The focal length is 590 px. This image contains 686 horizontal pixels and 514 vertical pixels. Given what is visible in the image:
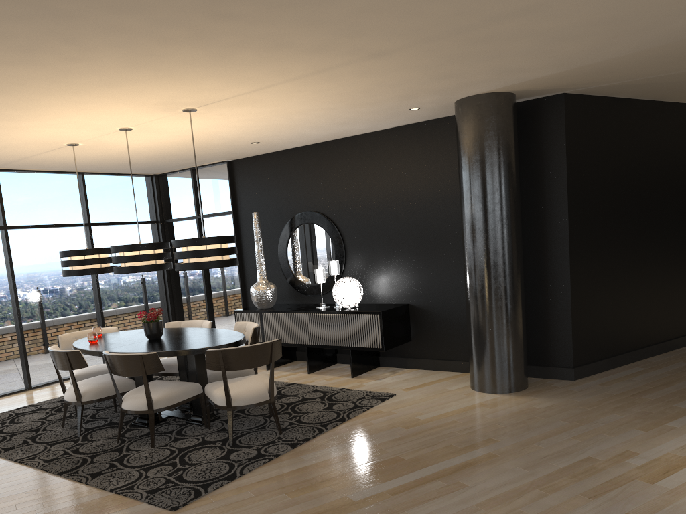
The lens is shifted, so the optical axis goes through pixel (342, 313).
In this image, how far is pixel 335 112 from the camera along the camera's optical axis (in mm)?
5486

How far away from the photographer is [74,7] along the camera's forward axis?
271 centimetres

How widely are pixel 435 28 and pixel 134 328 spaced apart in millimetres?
6662

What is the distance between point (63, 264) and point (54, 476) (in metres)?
2.38

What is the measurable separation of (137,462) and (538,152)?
14.8 feet

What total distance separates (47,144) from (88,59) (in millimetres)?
2850

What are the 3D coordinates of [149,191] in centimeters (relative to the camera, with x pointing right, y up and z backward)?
(-291, 184, -886)

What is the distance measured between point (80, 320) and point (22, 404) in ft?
5.25

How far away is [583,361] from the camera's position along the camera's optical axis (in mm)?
5879

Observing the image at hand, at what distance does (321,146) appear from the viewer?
7.13 metres

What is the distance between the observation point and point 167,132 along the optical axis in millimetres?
5767

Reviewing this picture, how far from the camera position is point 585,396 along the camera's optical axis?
5.27 m

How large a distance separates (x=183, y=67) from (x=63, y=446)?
10.8 feet

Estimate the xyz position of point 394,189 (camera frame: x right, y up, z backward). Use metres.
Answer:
(0.58, 1.40, -6.65)

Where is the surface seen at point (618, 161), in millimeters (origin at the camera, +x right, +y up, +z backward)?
(2772, 1533, -5961)

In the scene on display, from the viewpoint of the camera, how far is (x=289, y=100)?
4889mm

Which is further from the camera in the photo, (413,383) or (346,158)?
(346,158)

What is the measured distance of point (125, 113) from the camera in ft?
15.9

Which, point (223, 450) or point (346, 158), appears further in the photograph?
point (346, 158)

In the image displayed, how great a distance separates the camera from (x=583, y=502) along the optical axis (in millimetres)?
3322

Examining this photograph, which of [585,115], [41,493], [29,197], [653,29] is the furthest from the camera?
[29,197]

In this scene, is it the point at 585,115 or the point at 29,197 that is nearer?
the point at 585,115

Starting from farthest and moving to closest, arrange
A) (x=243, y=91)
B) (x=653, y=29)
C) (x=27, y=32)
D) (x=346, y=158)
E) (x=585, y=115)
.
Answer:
(x=346, y=158) → (x=585, y=115) → (x=243, y=91) → (x=653, y=29) → (x=27, y=32)
